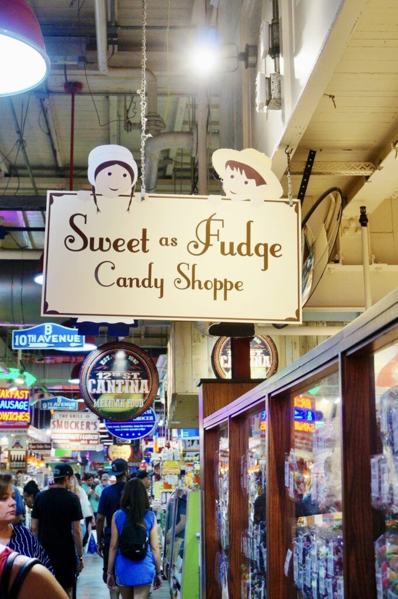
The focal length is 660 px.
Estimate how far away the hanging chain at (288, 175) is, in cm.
351.0
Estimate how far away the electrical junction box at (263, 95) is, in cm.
339.3
